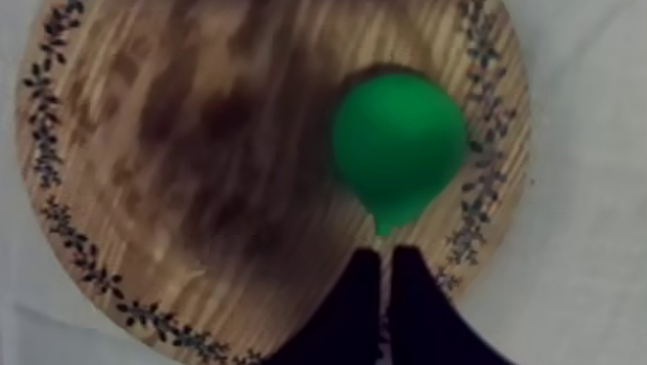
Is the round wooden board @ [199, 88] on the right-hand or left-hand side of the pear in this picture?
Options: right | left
left
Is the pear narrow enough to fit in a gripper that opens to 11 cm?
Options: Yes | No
Yes
